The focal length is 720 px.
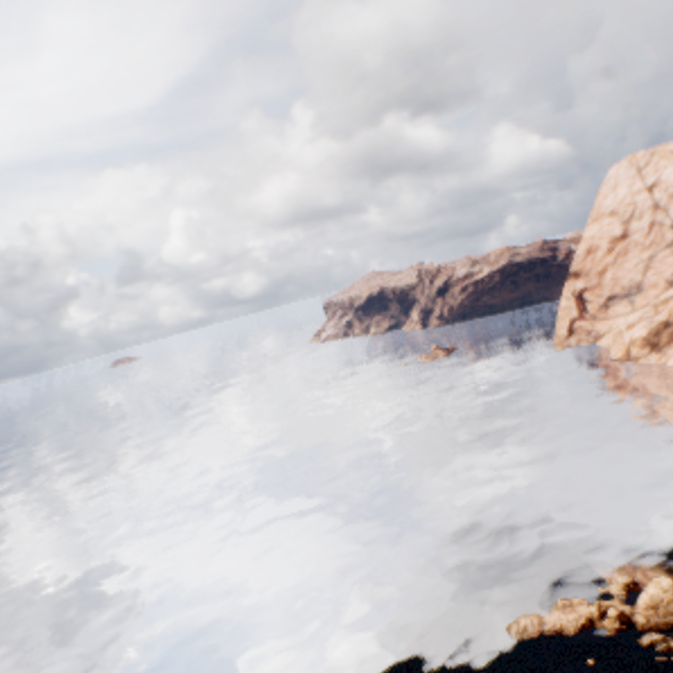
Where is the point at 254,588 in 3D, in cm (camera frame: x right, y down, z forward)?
(-716, 2209, 6000)

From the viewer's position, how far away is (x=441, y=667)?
40972 mm

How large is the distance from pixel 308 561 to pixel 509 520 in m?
18.3

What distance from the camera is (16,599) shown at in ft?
240

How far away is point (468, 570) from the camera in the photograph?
173ft

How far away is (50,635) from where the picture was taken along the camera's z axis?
61.5 meters

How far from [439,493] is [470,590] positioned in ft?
71.0

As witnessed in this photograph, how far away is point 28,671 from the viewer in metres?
55.5

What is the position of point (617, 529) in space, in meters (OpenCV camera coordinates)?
(21.65, 15.00, 52.83)

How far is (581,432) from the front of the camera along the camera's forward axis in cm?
7790

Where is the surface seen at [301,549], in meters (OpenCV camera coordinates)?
(-3.29, 20.46, 65.85)

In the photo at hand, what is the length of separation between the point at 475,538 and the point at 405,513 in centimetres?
1103

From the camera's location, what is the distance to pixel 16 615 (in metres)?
68.7

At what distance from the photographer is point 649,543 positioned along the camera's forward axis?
49424mm

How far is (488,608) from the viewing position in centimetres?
4634
